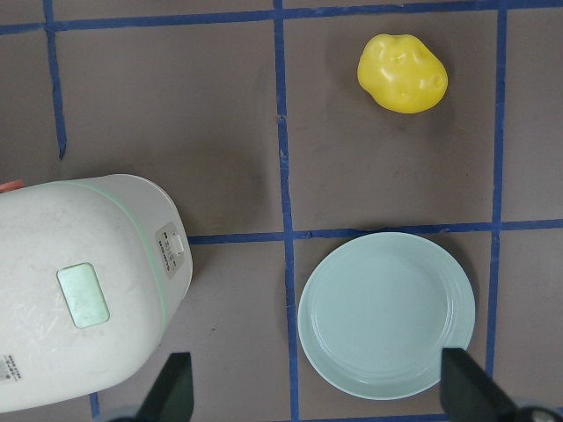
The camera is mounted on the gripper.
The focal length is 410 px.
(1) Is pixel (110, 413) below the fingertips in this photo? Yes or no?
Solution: yes
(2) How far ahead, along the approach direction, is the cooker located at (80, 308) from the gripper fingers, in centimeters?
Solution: 12cm
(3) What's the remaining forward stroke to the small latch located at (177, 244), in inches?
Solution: 9in
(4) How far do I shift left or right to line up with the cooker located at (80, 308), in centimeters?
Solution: 15cm to the left
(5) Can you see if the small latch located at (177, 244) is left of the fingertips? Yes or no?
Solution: yes
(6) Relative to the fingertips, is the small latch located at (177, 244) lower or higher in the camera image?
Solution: higher
